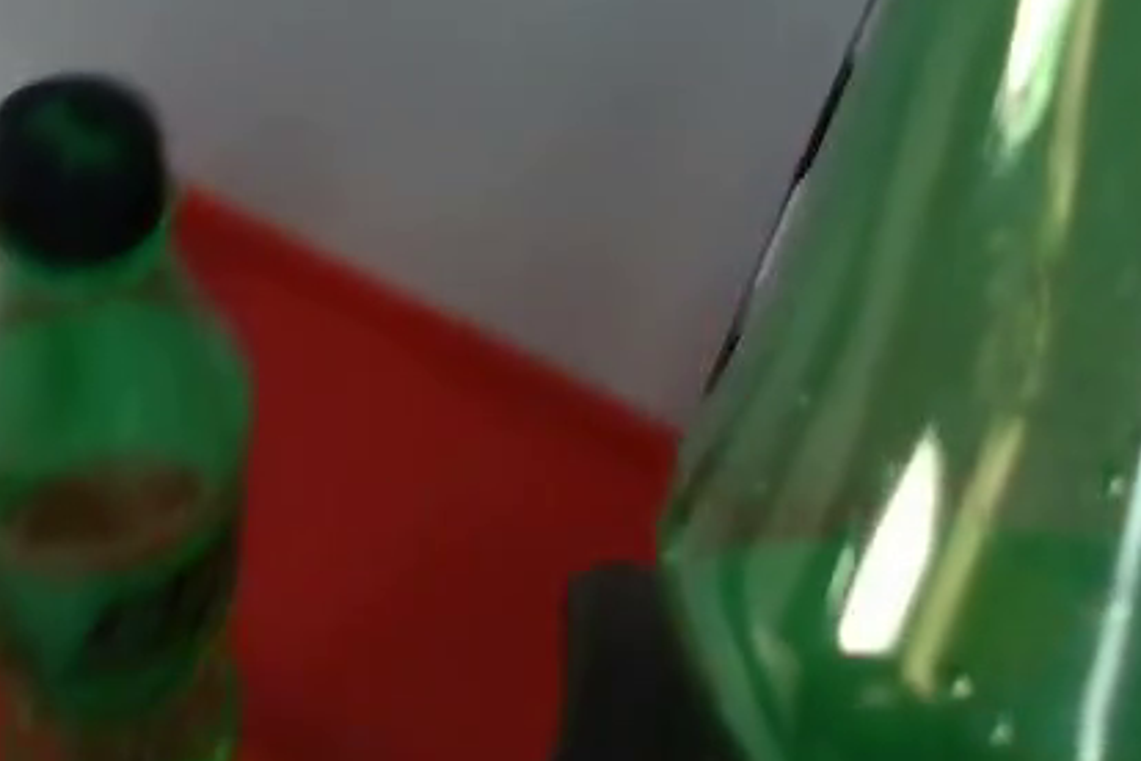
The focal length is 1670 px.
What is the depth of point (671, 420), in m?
0.510
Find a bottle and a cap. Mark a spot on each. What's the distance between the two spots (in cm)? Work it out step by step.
Bottle: pixel (89, 423), depth ~ 30.4 cm
Cap: pixel (75, 186), depth ~ 26.3 cm
Offset in the image plane ~ 4.2 cm
Depth offset = 30.4 - 26.3 = 4.1 cm
Straight-line distance = sqrt(offset in the image plane**2 + depth offset**2) = sqrt(4.2**2 + 4.1**2) = 5.9 cm
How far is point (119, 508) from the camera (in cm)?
31.1
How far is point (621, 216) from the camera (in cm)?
45.9
